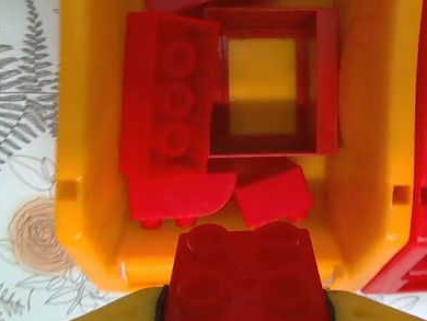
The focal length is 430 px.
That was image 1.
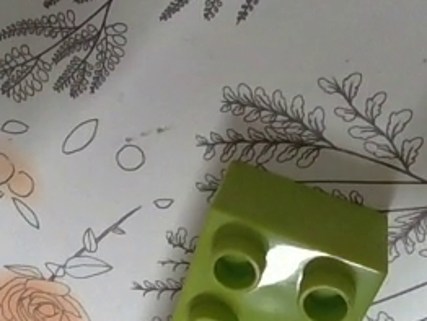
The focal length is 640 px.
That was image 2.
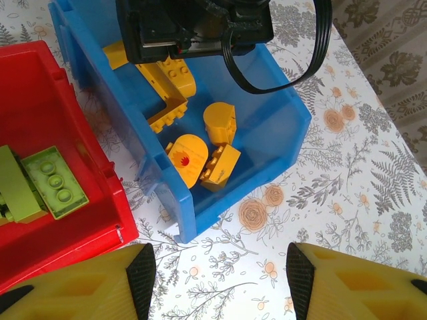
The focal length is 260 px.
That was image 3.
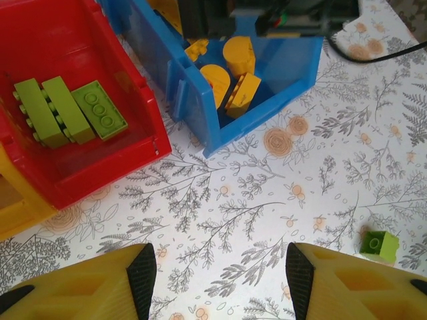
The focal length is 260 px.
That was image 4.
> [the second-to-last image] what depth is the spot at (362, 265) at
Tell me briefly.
Estimated at 7.1 centimeters.
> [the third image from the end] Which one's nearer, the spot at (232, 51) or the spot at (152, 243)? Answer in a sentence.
It's the spot at (232, 51).
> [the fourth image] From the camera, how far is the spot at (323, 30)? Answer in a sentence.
That's 18.5 centimeters.
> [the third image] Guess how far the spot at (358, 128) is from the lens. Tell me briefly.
Roughly 43.2 centimeters from the viewpoint.
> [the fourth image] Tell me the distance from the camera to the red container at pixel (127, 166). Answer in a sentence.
Its depth is about 25.3 centimeters.
